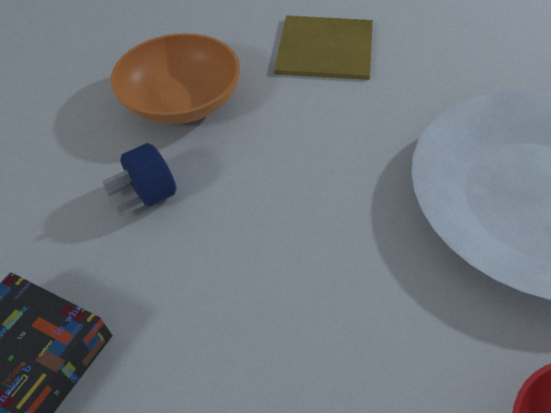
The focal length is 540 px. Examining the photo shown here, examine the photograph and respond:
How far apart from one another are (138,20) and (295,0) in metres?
0.160

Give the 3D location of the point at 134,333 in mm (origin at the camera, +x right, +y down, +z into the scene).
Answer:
(-86, 78, 339)

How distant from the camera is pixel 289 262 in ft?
1.193

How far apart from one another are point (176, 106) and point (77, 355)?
226 millimetres

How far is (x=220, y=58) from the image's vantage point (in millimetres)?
475

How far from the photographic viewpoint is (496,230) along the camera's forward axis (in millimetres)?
365

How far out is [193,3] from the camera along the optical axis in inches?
22.13

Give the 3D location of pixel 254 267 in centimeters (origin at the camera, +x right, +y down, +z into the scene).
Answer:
(-1.4, 4.1, 36.3)

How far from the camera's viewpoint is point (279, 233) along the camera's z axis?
0.379 meters

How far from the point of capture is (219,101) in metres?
0.426

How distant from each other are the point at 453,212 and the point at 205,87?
9.33 inches

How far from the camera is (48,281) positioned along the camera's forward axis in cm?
36.6

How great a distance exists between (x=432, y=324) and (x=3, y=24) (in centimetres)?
49.7

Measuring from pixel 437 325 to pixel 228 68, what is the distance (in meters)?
0.275

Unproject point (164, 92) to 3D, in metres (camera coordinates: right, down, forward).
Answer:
(-0.095, -0.098, 0.472)

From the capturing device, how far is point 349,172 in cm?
41.0

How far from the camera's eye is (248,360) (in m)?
0.324
